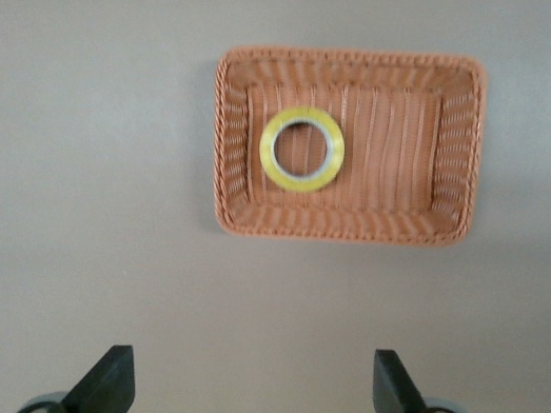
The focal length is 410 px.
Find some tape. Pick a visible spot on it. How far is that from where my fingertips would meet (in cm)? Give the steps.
Where the fingertips would meet: at (254, 371), depth ~ 16.4 cm
Tape: at (290, 117), depth ~ 56.3 cm
Ahead = object depth - fingertip depth = 56.3 - 16.4 = 39.9 cm
Right of the fingertips ~ 2.4 cm
Down from the fingertips ~ -20.0 cm
Total distance = sqrt(ahead**2 + right**2 + down**2) = sqrt(39.9**2 + 2.4**2 + (-20.0)**2) = 44.7 cm
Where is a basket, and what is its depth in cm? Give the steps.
Pixel: (407, 110)
Edges: (215, 138), (479, 152)
Size in pixels = sqrt((479 - 215)**2 + (152 - 138)**2) = 264 px
Real size ~ 34.1 cm
Depth = focal length * real size / size in pixels = 410 * 34.1 / 264 = 53.0 cm
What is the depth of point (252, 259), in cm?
62.8
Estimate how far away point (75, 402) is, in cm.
11.4
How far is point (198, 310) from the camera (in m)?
0.644
